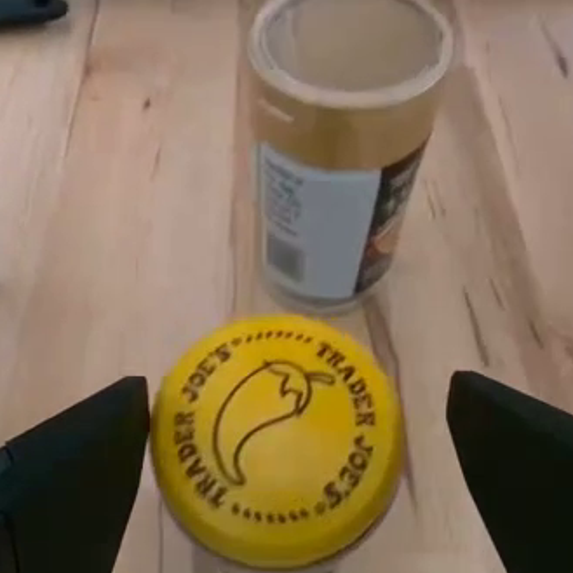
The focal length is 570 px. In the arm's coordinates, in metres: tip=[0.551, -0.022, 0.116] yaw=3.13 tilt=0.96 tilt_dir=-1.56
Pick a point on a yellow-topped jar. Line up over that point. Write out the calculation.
Yellow-topped jar: pixel (277, 443)
Where the gripper would land: (303, 403)
Gap right in the image ~ -0.005 m
Gap up in the image ~ -0.008 m
Image right, in the arm's axes = (cos(yaw), sin(yaw)) = (cos(3.13), sin(3.13)) = (-1.000, 0.012)
Image up, in the arm's axes = (-sin(yaw), cos(yaw)) = (-0.012, -1.000)
Move = gap right * image right + gap up * image up = -0.005 * (-1.000, 0.012) + (-0.008) * (-0.012, -1.000) = (0.005, 0.008) m
Goal = tip + move = (0.551, -0.022) + (0.005, 0.008) = (0.556, -0.014) m
Length of the move = sqrt(0.005**2 + 0.008**2) = 0.009 m
Lined up before moving (within 0.02 m)? 0.009 < 0.02, so yes
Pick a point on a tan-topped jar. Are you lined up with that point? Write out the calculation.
Tan-topped jar: pixel (352, 145)
Where the gripper would land: (303, 403)
Gap right in the image ~ 0.018 m
Gap up in the image ~ 0.080 m
Image right, in the arm's axes = (cos(yaw), sin(yaw)) = (cos(3.13), sin(3.13)) = (-1.000, 0.012)
Image up, in the arm's axes = (-sin(yaw), cos(yaw)) = (-0.012, -1.000)
Move = gap right * image right + gap up * image up = 0.018 * (-1.000, 0.012) + 0.080 * (-0.012, -1.000) = (-0.019, -0.080) m
Goal = tip + move = (0.551, -0.022) + (-0.019, -0.080) = (0.532, -0.102) m
Length of the move = sqrt((-0.019)**2 + (-0.080)**2) = 0.082 m
Lined up (within 0.02 m)? 0.082 >= 0.02, so no
